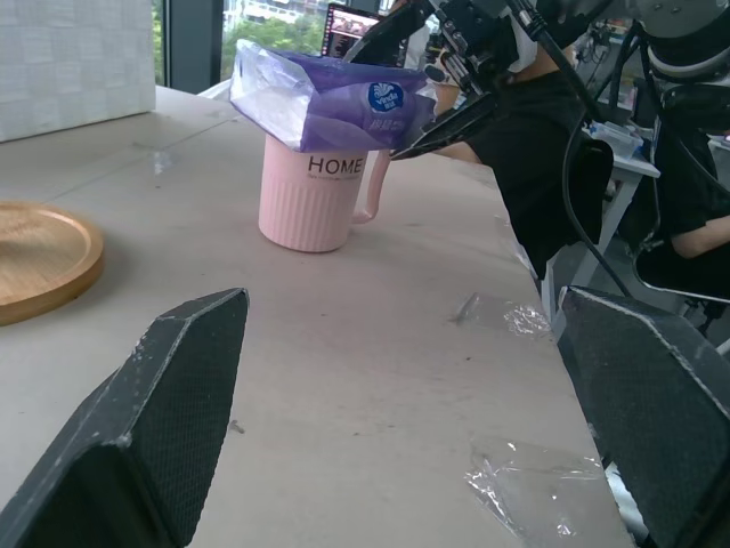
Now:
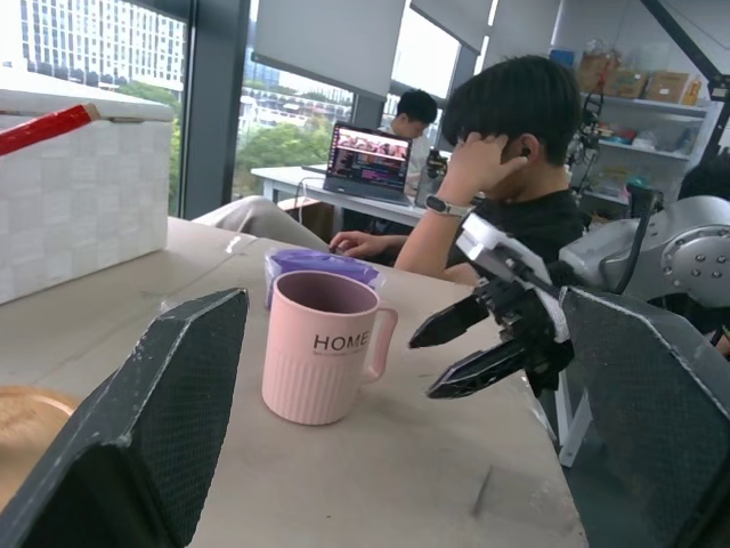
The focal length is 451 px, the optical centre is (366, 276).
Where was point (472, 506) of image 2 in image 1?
[455, 316]
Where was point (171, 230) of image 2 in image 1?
[159, 95]
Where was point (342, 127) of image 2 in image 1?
[337, 8]
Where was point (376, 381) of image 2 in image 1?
[369, 222]
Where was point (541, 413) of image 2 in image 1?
[524, 257]
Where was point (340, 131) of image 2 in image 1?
[334, 13]
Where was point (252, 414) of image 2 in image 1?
[250, 242]
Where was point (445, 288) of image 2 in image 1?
[439, 162]
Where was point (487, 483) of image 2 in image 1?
[470, 302]
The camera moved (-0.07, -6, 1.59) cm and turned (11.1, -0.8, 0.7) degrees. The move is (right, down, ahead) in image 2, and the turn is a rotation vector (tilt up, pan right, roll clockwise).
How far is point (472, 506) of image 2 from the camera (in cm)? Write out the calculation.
Same point in image 1: (455, 316)
Lens distortion: small
Without the rotation = (455, 316) rotated by (-11.1, 0.8, -0.7) degrees = (466, 406)
Disparity in y = 406 - 506 = -100 px
Pixels from centre = 406 - 276 = 130 px
Depth = (focal length * move down - pixels from centre * move ahead) / disparity = (451 * (-6) - 130 * 1.59) / (-100) = (-2706 - 206.7) / (-100) = -2912.7 / (-100) = 29.1 cm
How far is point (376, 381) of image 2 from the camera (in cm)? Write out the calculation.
Same point in image 1: (369, 222)
Lens distortion: small
Without the rotation = (369, 222) rotated by (-11.1, 0.8, -0.7) degrees = (375, 310)
Disparity in y = 310 - 381 = -71 px
Pixels from centre = 310 - 276 = 34 px
Depth = (focal length * move down - pixels from centre * move ahead) / disparity = (451 * (-6) - 34 * 1.59) / (-71) = (-2706 - 54.06) / (-71) = -2760.06 / (-71) = 38.9 cm
